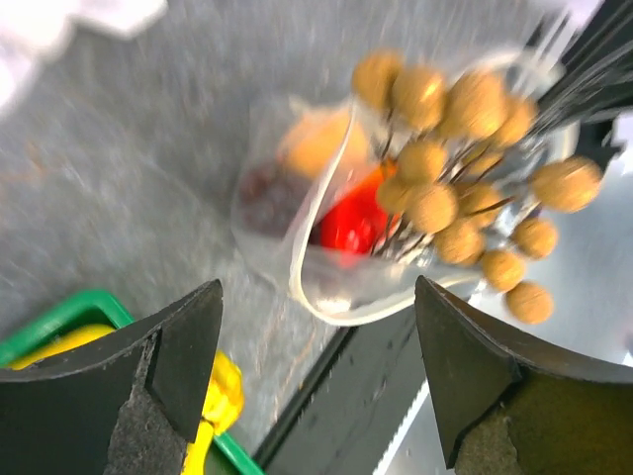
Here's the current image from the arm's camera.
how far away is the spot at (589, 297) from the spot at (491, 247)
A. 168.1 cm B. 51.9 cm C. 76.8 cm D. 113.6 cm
B
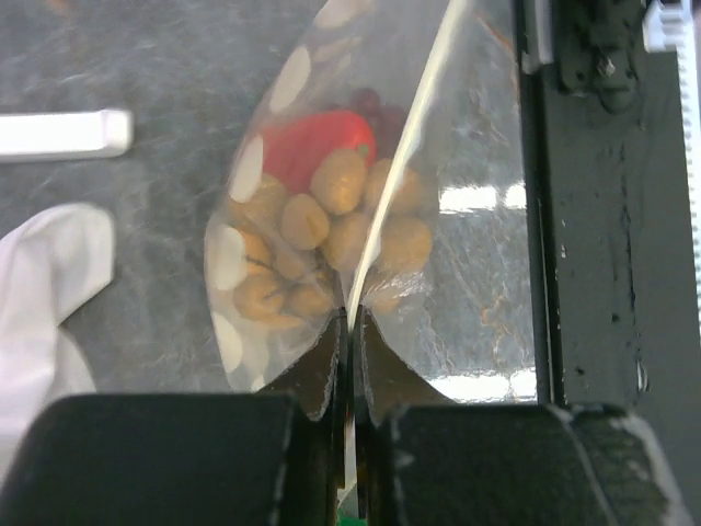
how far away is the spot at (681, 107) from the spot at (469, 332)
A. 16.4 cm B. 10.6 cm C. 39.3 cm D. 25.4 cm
D
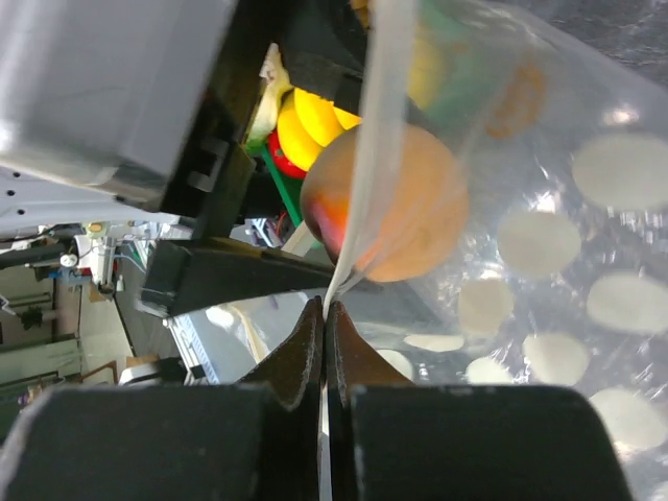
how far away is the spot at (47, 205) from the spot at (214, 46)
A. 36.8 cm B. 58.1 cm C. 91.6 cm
A
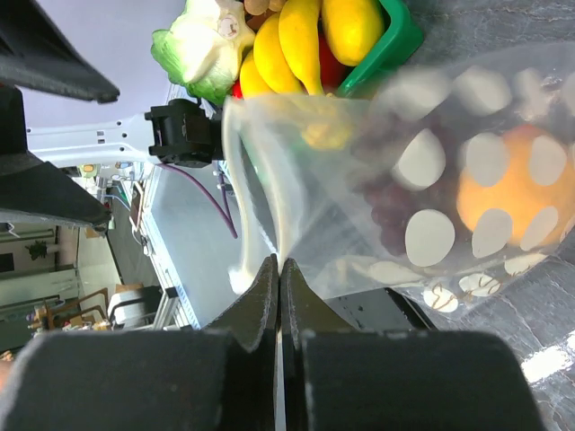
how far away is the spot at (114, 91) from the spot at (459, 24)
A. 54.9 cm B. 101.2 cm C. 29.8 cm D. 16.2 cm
C
